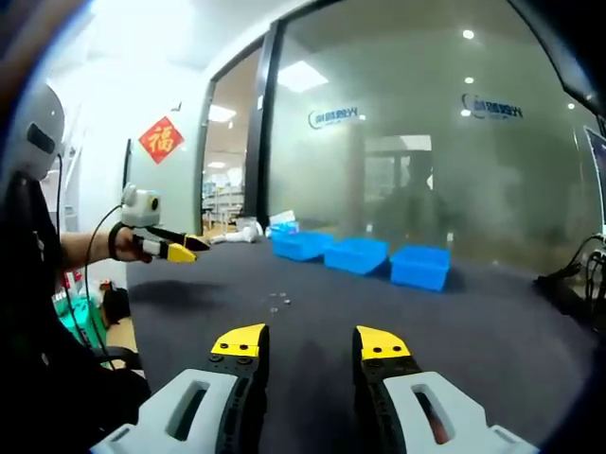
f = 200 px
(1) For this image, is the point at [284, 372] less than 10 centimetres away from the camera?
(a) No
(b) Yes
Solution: (a)
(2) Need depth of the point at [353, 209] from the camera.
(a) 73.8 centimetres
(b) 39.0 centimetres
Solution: (a)
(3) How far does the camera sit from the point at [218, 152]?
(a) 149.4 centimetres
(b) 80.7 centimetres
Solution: (a)
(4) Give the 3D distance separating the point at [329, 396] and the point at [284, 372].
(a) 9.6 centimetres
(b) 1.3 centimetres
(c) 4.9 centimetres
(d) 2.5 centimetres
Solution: (c)
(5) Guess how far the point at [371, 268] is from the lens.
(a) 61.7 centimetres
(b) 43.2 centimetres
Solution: (b)
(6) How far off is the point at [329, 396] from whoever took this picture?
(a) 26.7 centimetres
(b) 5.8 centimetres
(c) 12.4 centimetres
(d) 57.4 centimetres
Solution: (c)
